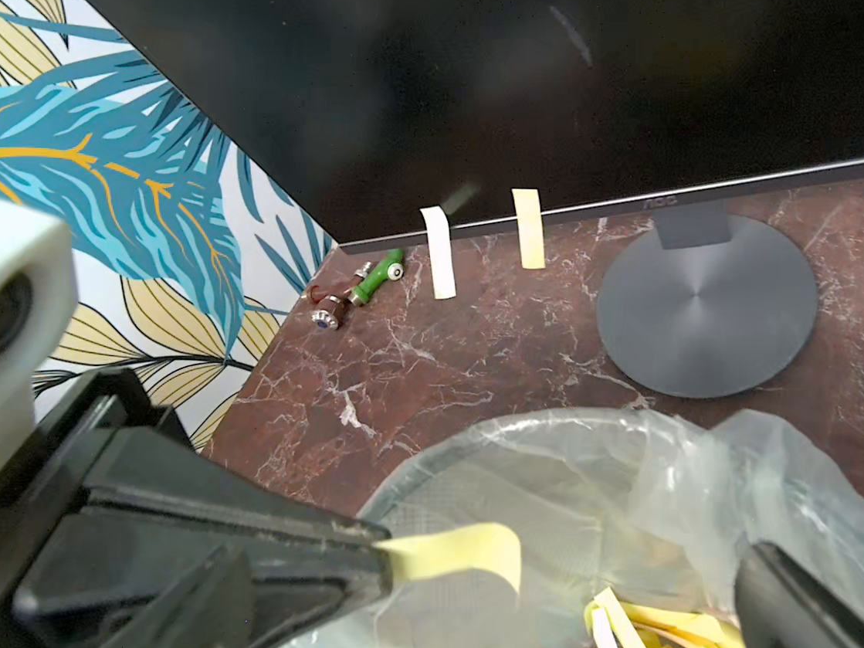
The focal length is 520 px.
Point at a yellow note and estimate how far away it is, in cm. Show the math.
Pixel: (481, 544)
Endpoints: (379, 548), (520, 559)
Size in pixels = sqrt((520 - 379)**2 + (559 - 548)**2) = 141 px
True size ~ 3.9 cm
Depth = focal length * true size / size in pixels = 520 * 3.9 / 141 = 14.4 cm
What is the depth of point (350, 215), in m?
0.468
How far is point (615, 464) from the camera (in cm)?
19.8
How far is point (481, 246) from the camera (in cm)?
70.2
